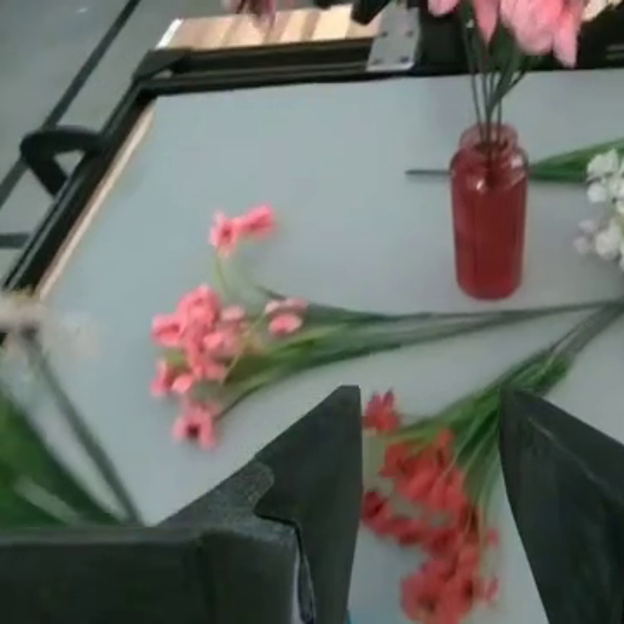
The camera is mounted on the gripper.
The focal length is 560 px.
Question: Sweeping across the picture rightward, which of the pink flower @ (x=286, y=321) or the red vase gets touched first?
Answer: the pink flower

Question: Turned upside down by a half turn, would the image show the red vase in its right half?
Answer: no

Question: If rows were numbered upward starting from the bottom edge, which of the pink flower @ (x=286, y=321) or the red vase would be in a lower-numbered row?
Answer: the pink flower

